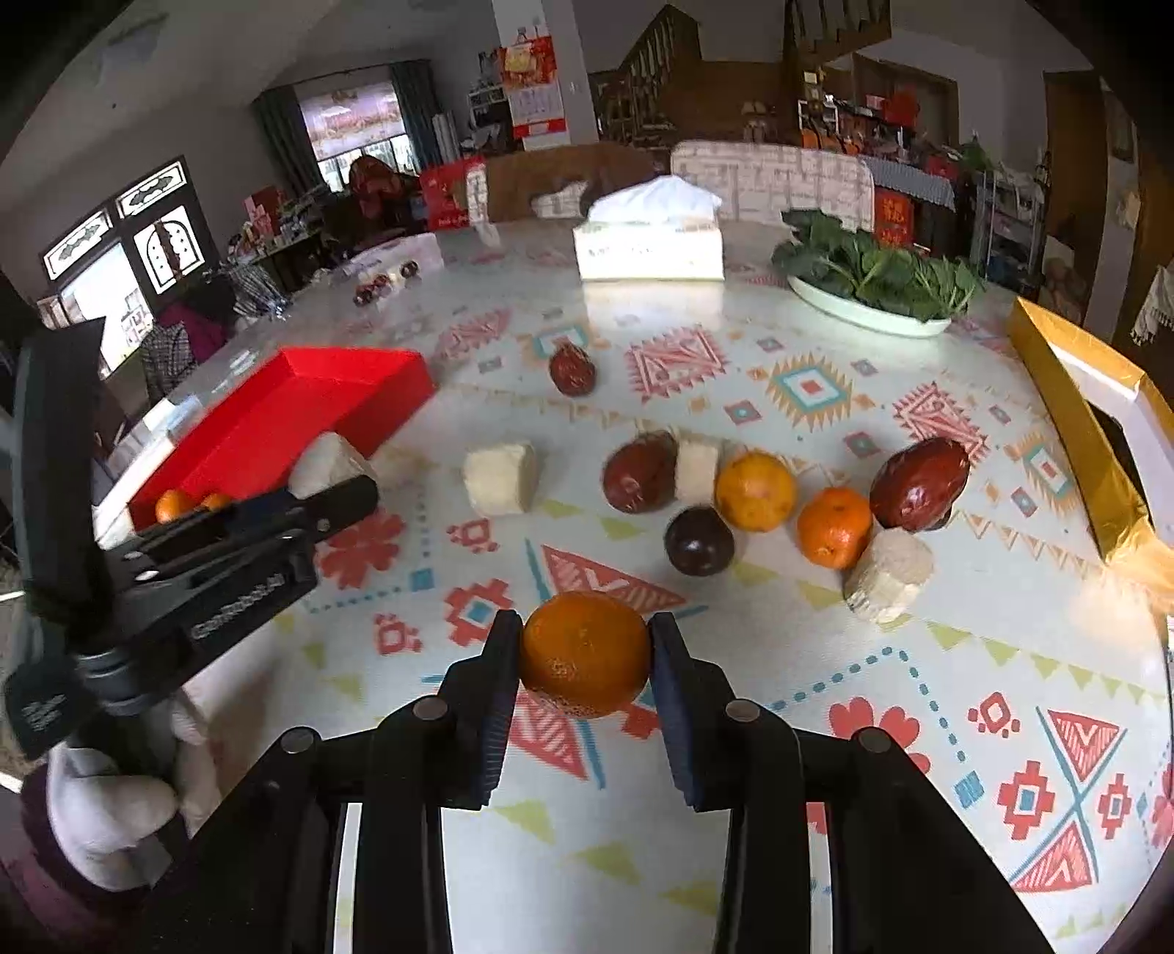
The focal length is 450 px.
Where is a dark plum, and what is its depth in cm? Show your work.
Location: (699, 540)
Edge pixels: (676, 515), (720, 572)
Apparent span = √((720 - 676)² + (572 - 515)²) = 72 px
True span ≈ 2.7 cm
Distance = focal length · true span / apparent span = 450 · 2.7 / 72 = 16.9 cm
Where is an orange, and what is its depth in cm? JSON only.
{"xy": [585, 654], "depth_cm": 10.1}
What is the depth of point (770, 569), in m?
0.170
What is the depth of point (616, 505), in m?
0.189
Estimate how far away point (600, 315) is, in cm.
34.8
